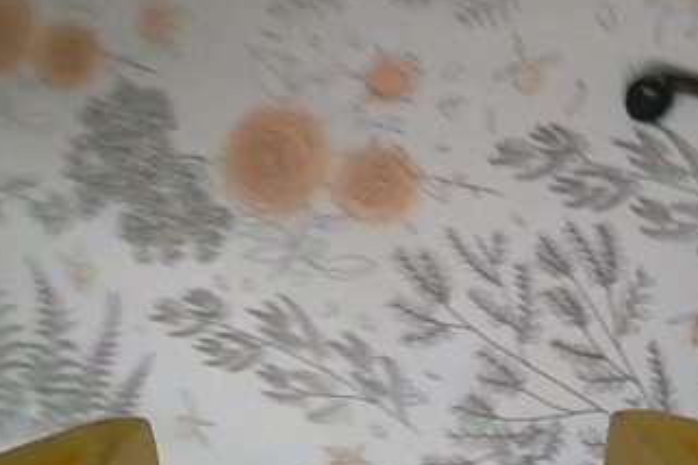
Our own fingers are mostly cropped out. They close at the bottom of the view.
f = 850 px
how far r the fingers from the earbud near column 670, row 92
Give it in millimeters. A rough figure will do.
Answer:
~212 millimetres
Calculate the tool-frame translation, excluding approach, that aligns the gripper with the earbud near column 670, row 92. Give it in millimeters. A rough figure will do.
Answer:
98 millimetres right; 34 millimetres down
